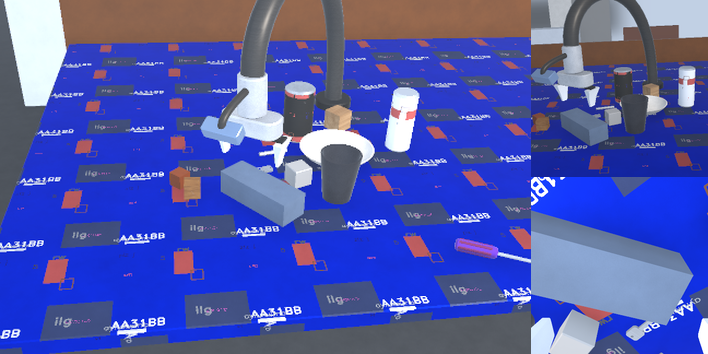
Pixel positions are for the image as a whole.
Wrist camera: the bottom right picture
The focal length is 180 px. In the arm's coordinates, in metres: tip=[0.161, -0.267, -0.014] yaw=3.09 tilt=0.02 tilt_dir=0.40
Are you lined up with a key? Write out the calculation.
Key: pixel (637, 331)
Where the gripper would land: (627, 298)
Gap right in the picture ≈ 0.012 m
Gap up in the picture ≈ -0.086 m
Picture right, in the arm's axes = (cos(yaw), sin(yaw)) = (cos(3.09), sin(3.09)) = (-0.999, 0.052)
Picture up, in the arm's axes = (-sin(yaw), cos(yaw)) = (-0.052, -0.999)
Move = gap right × picture right + gap up × picture up = 0.012 × (-0.999, 0.052) + (-0.086) × (-0.052, -0.999) = (-0.008, 0.087) m
New position = tip + move = (0.161, -0.267) + (-0.008, 0.087) = (0.153, -0.180) m
Length of the move = √((-0.008)² + 0.087²) = 0.087 m
Lined up (within 0.02 m)? 0.087 ≥ 0.02, so no
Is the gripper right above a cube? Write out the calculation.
Cube: pixel (575, 335)
Where the gripper would land: (627, 298)
Gap right in the picture ≈ -0.056 m
Gap up in the picture ≈ -0.061 m
Picture right, in the arm's axes = (cos(yaw), sin(yaw)) = (cos(3.09), sin(3.09)) = (-0.999, 0.052)
Picture up, in the arm's axes = (-sin(yaw), cos(yaw)) = (-0.052, -0.999)
Move = gap right × picture right + gap up × picture up = -0.056 × (-0.999, 0.052) + (-0.061) × (-0.052, -0.999) = (0.059, 0.058) m
New position = tip + move = (0.161, -0.267) + (0.059, 0.058) = (0.220, -0.209) m
Length of the move = √(0.059² + 0.058²) = 0.083 m
Lined up (within 0.02 m)? 0.083 ≥ 0.02, so no
